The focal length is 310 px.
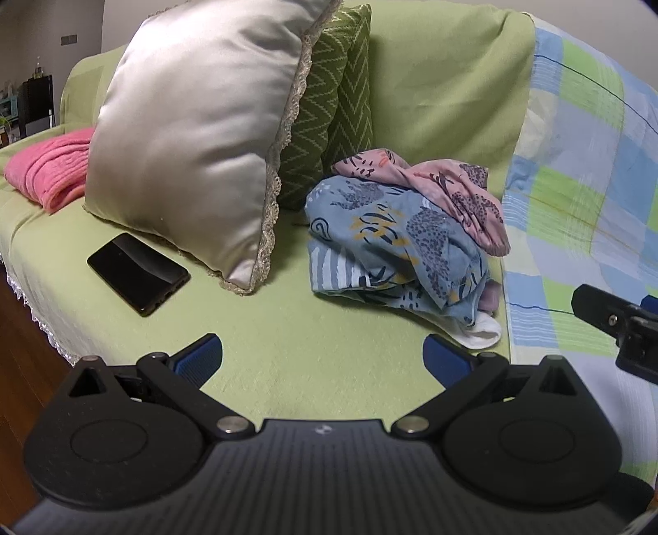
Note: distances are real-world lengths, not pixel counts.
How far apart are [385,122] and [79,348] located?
0.637m

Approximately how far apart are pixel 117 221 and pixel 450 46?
2.164 feet

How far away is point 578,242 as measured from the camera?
466 mm

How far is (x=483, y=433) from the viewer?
0.177 feet

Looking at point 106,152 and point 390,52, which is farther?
point 390,52

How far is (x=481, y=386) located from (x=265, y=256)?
0.280 m

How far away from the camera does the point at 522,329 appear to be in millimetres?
308

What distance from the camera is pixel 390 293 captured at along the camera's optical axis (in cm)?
30.7

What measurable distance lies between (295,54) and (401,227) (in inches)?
9.41

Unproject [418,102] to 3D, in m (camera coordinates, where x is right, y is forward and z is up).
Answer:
(0.183, 0.537, 0.335)

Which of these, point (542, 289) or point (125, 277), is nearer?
point (125, 277)

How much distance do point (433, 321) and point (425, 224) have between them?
0.103 metres

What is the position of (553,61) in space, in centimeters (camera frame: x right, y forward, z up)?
(43.2, 36.3, 39.6)

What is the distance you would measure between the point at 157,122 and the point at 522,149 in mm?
589

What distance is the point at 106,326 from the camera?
0.265m

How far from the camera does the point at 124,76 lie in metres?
0.316

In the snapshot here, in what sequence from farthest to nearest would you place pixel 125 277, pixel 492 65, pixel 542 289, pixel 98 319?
pixel 492 65, pixel 542 289, pixel 125 277, pixel 98 319

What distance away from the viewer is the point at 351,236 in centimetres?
27.7

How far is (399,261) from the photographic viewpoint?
0.914ft

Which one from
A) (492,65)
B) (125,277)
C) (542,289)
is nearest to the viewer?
(125,277)

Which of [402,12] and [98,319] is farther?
[402,12]

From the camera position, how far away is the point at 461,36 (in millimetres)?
435

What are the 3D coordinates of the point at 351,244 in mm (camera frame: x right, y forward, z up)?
(22, 277, 23)
